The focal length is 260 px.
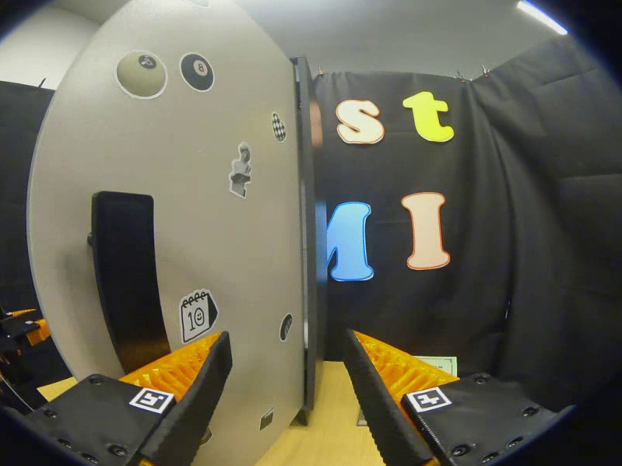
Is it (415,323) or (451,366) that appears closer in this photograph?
(451,366)

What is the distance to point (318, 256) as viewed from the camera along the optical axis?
389 millimetres

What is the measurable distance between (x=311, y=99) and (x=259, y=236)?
1.030 feet

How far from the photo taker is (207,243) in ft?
0.617

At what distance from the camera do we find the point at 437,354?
72.2cm

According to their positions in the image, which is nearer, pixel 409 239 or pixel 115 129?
pixel 115 129

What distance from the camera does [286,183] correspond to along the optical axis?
1.088 ft

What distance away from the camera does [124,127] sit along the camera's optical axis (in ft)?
0.360

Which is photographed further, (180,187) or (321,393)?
(321,393)

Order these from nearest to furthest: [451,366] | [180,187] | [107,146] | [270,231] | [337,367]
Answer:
[107,146]
[180,187]
[270,231]
[451,366]
[337,367]

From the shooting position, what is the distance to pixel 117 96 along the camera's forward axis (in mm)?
99

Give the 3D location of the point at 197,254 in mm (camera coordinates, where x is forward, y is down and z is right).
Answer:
(177, 19, -88)

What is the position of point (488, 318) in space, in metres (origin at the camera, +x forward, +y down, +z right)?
(0.667, 0.340, 0.640)

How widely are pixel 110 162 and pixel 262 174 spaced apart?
0.597 ft

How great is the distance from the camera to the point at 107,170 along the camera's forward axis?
0.104 m

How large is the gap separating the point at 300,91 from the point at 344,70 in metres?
0.831

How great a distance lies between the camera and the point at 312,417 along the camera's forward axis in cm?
46.3

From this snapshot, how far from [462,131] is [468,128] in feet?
0.100

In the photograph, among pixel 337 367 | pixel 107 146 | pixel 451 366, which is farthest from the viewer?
pixel 337 367

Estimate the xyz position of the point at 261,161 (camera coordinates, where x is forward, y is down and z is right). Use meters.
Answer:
(0.270, -0.094, -0.056)

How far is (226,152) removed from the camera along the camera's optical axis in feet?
0.697

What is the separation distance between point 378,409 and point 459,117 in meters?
1.068

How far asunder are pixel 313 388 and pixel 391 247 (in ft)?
1.864
